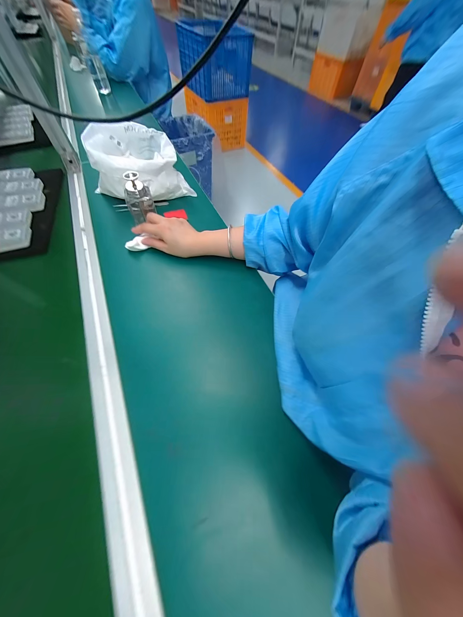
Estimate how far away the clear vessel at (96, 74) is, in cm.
93.4
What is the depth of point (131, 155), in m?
0.45
